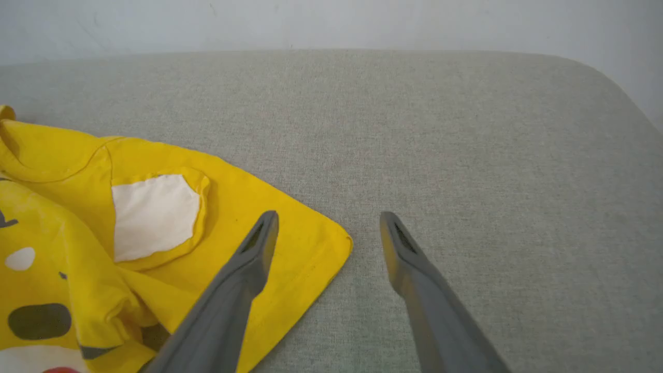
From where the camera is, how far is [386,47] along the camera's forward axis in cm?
44.9

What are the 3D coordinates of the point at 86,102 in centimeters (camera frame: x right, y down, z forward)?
(-26.7, -9.1, 26.8)

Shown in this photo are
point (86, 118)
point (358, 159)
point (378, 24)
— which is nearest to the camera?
point (358, 159)

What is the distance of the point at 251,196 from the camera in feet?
0.612

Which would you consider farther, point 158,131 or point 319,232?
point 158,131

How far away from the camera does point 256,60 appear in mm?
307

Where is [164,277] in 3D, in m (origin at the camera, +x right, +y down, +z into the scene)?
(-0.103, 0.057, 0.157)

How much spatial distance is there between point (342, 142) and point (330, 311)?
131 millimetres

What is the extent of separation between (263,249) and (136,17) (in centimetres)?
56.6

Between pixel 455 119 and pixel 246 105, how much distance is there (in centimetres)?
19.9

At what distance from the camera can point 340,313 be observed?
0.150 m

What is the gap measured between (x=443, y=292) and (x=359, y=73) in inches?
10.22

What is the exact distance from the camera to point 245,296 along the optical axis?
0.242 feet

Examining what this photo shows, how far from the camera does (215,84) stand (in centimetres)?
27.6

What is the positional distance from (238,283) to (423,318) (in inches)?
2.04

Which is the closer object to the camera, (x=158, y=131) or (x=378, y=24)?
(x=158, y=131)

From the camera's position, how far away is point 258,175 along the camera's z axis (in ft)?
0.657

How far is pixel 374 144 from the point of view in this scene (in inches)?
8.56

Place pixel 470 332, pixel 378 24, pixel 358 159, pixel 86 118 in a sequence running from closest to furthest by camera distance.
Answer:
pixel 470 332 → pixel 358 159 → pixel 86 118 → pixel 378 24

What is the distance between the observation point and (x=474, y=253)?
16.7cm

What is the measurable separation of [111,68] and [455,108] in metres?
0.411

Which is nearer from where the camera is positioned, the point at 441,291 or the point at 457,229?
the point at 441,291

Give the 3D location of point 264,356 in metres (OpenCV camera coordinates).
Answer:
(-0.036, 0.095, 0.140)
